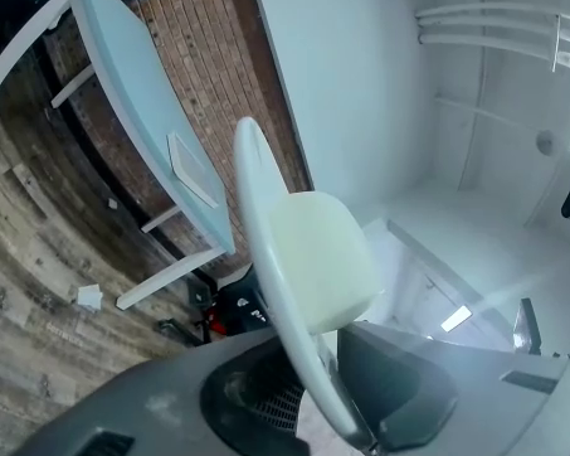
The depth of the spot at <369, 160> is 1.63 m.
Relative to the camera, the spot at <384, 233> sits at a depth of 2.02 m.
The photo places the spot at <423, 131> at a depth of 1.60 m.
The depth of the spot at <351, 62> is 1.07 m.
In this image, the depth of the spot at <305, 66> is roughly 1.04 m.
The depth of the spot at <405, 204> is 1.90 m.
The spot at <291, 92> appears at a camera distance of 1.12 m.
